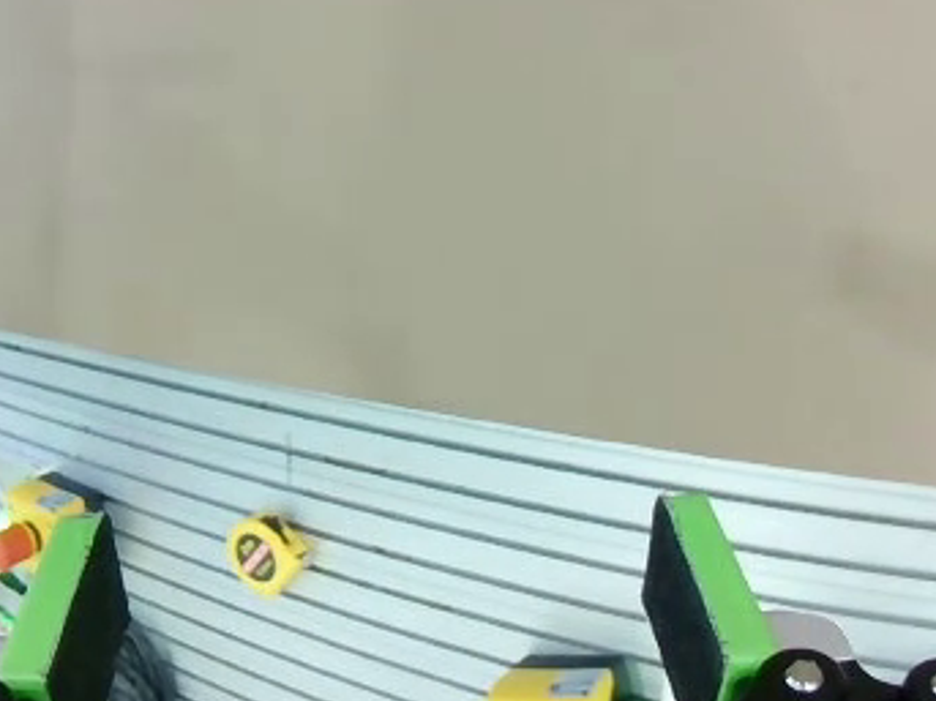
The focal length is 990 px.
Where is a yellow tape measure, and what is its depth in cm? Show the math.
Position in the image: (268, 552)
Opposite edges: (238, 525), (290, 577)
Size in the image = √((290 − 238)² + (577 − 525)²) = 74 px
Physical size ≈ 5.5 cm
Distance = focal length × physical size / size in the image = 990 × 5.5 / 74 = 73.6 cm
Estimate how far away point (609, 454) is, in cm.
56.3
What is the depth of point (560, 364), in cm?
42.2
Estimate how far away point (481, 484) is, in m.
0.616
